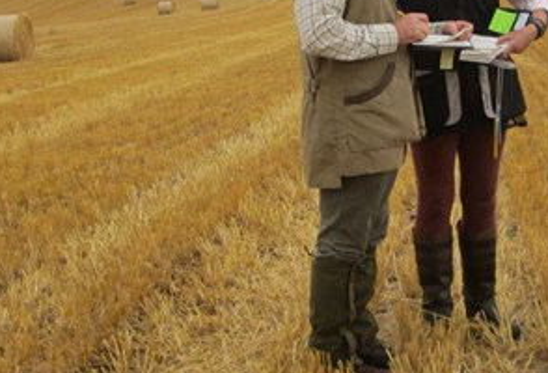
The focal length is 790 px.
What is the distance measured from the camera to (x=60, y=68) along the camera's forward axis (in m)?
17.8

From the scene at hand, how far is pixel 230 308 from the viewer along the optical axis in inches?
191

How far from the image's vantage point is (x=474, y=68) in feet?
12.7

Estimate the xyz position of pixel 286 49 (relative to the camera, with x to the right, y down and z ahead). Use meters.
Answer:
(0.28, -3.19, 18.27)

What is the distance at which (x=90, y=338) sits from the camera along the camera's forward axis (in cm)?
448

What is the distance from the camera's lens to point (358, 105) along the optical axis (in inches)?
133

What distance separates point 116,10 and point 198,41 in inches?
765

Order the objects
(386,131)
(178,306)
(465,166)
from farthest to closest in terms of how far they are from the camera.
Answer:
(178,306)
(465,166)
(386,131)

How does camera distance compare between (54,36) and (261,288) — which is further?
(54,36)

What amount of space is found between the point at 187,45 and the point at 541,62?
1036 centimetres

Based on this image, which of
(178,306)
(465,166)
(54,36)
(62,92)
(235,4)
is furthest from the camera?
(235,4)

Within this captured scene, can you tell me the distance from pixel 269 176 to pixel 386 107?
428cm

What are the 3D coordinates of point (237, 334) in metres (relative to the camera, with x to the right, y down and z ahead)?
(-0.18, 0.80, 4.55)

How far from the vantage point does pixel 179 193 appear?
728cm

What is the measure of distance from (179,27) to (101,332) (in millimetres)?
23935

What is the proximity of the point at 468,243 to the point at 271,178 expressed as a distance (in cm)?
354

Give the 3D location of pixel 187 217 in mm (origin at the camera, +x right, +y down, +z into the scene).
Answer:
(-658, 225, 6413)

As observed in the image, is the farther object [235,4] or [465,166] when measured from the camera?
[235,4]

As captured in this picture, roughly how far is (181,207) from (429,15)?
3.39m

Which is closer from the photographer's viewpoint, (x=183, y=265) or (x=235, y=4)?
(x=183, y=265)

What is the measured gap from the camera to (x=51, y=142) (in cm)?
988

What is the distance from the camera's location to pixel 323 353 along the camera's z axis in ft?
12.8

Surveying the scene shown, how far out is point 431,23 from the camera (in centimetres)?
385
